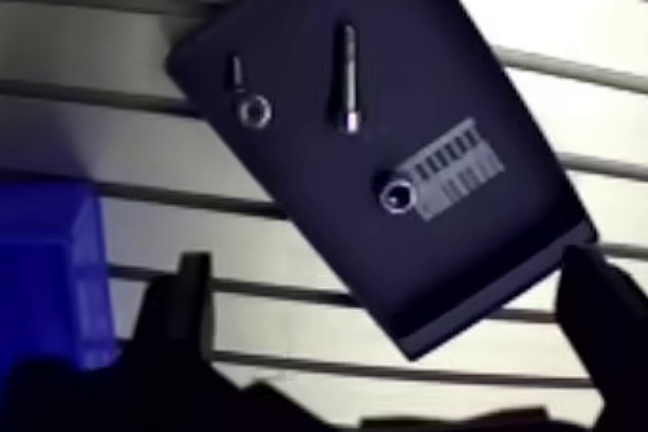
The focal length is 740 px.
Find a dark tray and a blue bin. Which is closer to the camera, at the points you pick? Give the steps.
Dark tray: at (431, 264), depth ~ 39.2 cm
Blue bin: at (29, 234), depth ~ 31.7 cm
Comparison: 31.7 < 39.2
Answer: blue bin
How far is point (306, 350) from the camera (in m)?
0.424
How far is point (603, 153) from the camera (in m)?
0.370
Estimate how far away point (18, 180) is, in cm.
37.9
